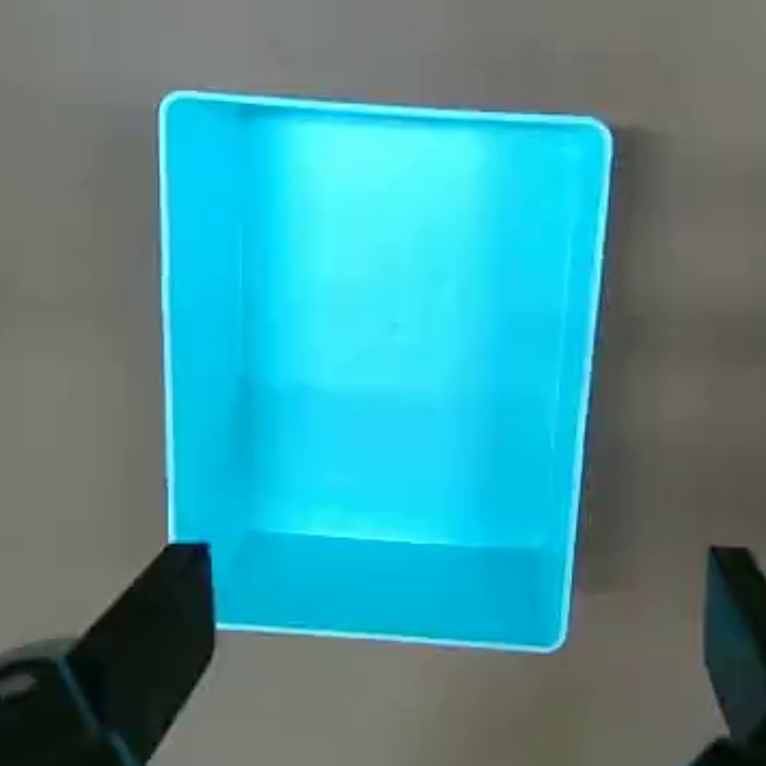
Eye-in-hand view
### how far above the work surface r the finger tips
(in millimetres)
~407 mm.

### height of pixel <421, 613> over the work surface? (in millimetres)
~75 mm.

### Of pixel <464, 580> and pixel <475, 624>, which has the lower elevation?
Pixel <464, 580>.

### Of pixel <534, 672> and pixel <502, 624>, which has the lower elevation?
Pixel <534, 672>.

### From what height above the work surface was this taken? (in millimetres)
~548 mm.

